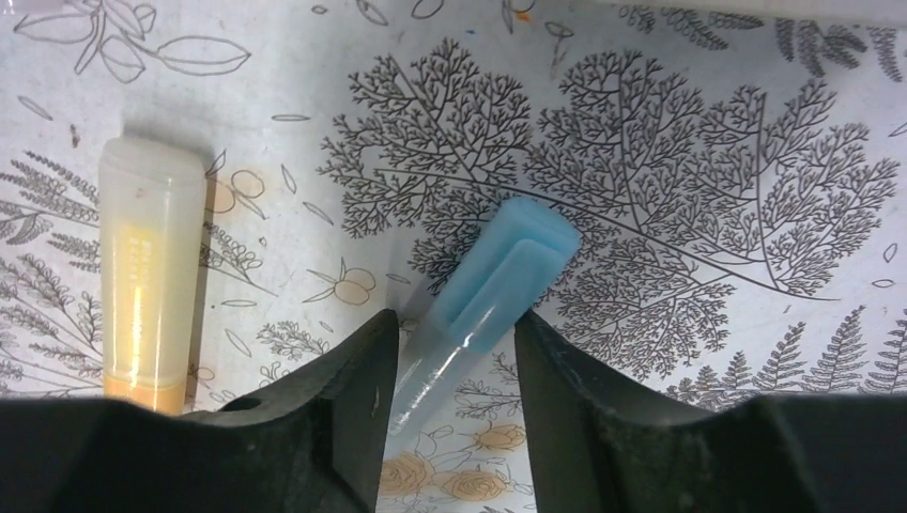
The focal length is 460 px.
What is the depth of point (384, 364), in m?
0.123
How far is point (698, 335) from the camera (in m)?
0.156
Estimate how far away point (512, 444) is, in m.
0.193
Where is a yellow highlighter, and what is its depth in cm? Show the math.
Location: (152, 173)
Endpoints: (102, 276), (196, 276)
Span in the image = 196 − 102 = 94 px
Physical span ≈ 2.4 cm
Depth = focal length × physical span / span in the image = 460 × 2.4 / 94 = 11.7 cm
